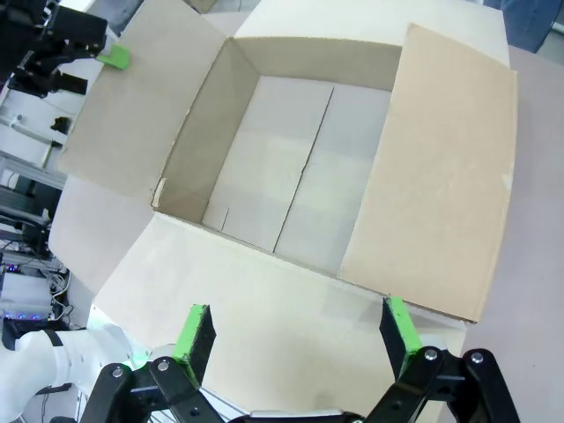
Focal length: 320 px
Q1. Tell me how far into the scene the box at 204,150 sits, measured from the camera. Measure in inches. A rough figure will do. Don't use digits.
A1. sixteen inches

